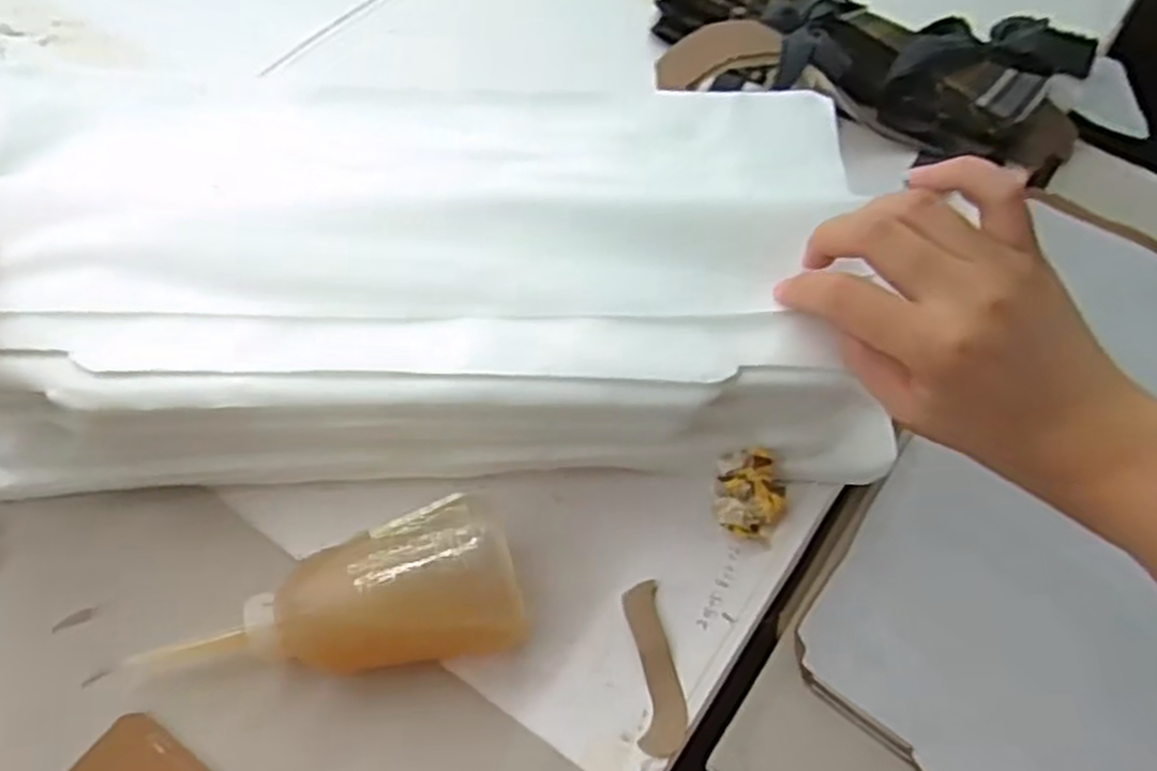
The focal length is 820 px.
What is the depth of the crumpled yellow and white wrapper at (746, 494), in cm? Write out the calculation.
Endpoints: (753, 450), (753, 540)
Physical size ≈ 4.5 cm
Size in the image = 540 − 450 = 90 px
Depth = focal length × physical size ÷ size in the image = 820 × 4.5 ÷ 90 = 41.0 cm
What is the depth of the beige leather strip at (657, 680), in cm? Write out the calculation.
Endpoints: (646, 580), (666, 760)
Physical size ≈ 8.4 cm
Size in the image = √((666 − 646)² + (760 − 580)²) = 181 px
Depth = focal length × physical size ÷ size in the image = 820 × 8.4 ÷ 181 = 38.1 cm
